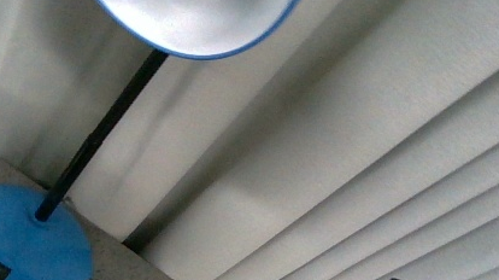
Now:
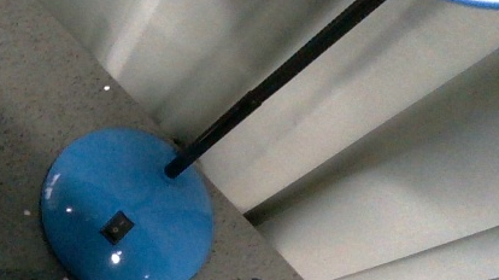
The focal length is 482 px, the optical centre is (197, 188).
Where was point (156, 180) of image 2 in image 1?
[29, 225]
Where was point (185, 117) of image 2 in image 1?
[51, 164]
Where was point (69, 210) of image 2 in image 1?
out of view
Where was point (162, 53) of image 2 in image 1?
[16, 110]
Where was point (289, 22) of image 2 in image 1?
[123, 68]
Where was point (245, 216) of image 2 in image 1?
[123, 243]
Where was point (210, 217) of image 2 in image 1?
[87, 250]
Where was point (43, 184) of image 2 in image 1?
out of view
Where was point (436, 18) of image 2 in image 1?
hidden
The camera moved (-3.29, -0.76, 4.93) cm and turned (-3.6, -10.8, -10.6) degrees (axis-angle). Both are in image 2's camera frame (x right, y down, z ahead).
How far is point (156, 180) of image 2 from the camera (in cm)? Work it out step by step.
Same point in image 1: (29, 225)
Lens distortion: small
Corrected for the turn = (29, 225) rotated by (3.6, 10.8, 10.6) degrees = (124, 172)
Shift in x = 124 − 156 = -32 px
Pixels from centre = 124 − 197 = -73 px
Depth = (focal length × move right − pixels from centre × move ahead) / shift = (482 × (-3.29) − (-73) × 4.93) / (-32) = (-1585.78 − (-359.89)) / (-32) = -1225.89 / (-32) = 38.3 cm
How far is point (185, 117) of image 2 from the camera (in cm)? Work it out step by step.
Same point in image 1: (51, 164)
Lens distortion: small
Corrected for the turn = (51, 164) rotated by (3.6, 10.8, 10.6) degrees = (154, 118)
Shift in x = 154 − 185 = -31 px
Pixels from centre = 154 − 197 = -43 px
Depth = (focal length × move right − pixels from centre × move ahead) / shift = (482 × (-3.29) − (-43) × 4.93) / (-31) = (-1585.78 − (-211.99)) / (-31) = -1373.79 / (-31) = 44.3 cm
